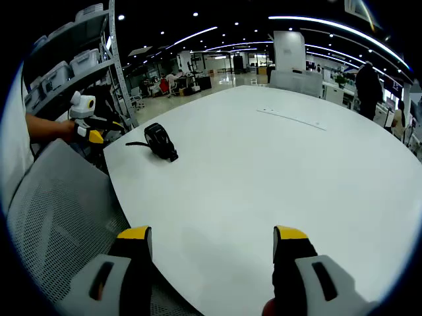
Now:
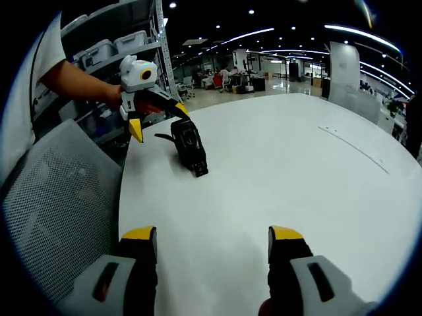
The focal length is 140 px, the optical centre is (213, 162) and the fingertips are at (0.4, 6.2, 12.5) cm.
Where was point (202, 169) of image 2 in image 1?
[175, 155]
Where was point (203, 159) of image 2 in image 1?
[172, 149]
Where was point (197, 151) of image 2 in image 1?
[167, 145]
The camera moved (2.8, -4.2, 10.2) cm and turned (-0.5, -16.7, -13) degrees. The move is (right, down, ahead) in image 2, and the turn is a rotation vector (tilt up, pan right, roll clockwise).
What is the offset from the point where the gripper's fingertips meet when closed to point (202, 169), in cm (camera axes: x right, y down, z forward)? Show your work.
Match in image 1: (175, 155)
Lens distortion: small
Without the rotation = (175, 155) rotated by (0.5, 16.7, 13) degrees = (219, 150)
Parallax in y = 150 - 169 = -19 px
Pixels from centre = 150 - 162 = -12 px
Depth = (focal length * move down - pixels from centre * move ahead) / parallax = (140 * (-4.2) - (-12) * 10.2) / (-19) = (-588 - (-122.4)) / (-19) = -465.6 / (-19) = 24.5 cm
Right of the camera = (x - centre x) * depth / focal length = (202 - 213) * 24.5 / 140 = -1.9 cm
Down from the camera = (y - centre y) * depth / focal length = (169 - 162) * 24.5 / 140 = 1.2 cm
From the fingertips = (right, down, depth) - fingertips = (-1.9, 1.2, 24.5) - (0.4, 6.2, 12.5) = (-2.3, -5.0, 12.0) cm
Would closing now pinch that exact spot? no
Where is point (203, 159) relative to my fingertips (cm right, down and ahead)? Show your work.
Match in image 1: (172, 149)
Lens distortion: too large to triangulate
Depth: about 25.5 cm
Right of the camera = (x - centre x) * depth / focal length = (203 - 213) * 25.5 / 140 = -1.8 cm
Down from the camera = (y - centre y) * depth / focal length = (159 - 162) * 25.5 / 140 = -0.5 cm
From the fingertips = (right, down, depth) - fingertips = (-1.8, -0.5, 25.5) - (0.4, 6.2, 12.5) = (-2.2, -6.7, 13.0) cm
Would closing now pinch that exact spot? no
